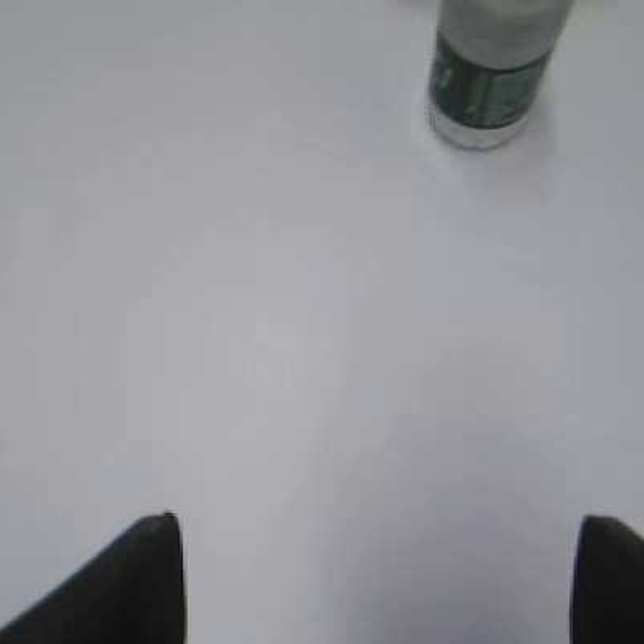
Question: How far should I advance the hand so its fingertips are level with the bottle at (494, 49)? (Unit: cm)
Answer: 28.7 cm

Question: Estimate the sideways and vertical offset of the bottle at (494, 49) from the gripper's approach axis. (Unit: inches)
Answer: Right: 2.2 in and up: 2.9 in

